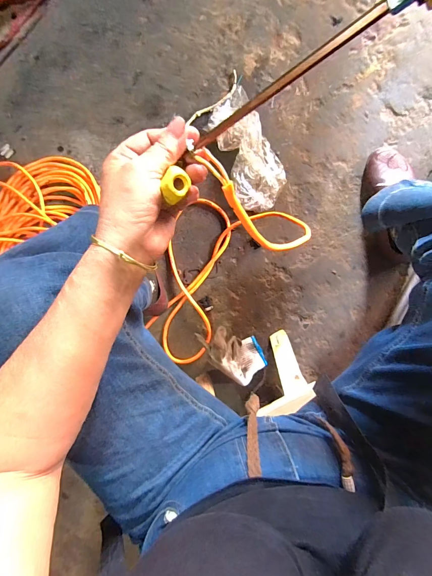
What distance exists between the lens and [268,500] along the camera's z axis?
25.0 centimetres

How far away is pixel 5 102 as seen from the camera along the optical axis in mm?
664

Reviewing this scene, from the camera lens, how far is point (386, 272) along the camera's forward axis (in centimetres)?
63.4

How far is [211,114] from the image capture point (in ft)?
2.097

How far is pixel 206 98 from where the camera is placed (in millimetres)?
656

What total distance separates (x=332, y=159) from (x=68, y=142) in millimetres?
615

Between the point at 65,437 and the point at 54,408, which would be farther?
the point at 65,437

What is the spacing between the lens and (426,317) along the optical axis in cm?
29.7

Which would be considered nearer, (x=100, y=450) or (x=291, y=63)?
(x=100, y=450)

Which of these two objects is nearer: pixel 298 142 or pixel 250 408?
pixel 250 408

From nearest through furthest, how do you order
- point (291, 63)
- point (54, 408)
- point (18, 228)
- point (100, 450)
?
point (54, 408), point (100, 450), point (291, 63), point (18, 228)

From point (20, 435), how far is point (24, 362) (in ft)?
0.165

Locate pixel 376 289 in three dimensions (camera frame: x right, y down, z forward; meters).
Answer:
(0.356, 0.004, 0.652)

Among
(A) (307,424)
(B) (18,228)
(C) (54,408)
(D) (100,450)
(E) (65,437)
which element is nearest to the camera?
(C) (54,408)

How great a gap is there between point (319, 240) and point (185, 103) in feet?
1.419

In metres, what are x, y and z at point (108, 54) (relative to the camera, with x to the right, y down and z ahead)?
(-0.238, -0.518, 0.650)

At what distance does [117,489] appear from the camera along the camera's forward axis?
1.025ft

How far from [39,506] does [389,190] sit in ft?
1.871

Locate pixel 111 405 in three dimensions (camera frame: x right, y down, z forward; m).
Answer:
(-0.104, 0.117, 0.291)

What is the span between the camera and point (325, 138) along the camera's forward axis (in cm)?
63.1

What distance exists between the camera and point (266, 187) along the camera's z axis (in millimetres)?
642

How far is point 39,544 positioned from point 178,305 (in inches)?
20.54

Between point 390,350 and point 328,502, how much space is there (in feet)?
0.552
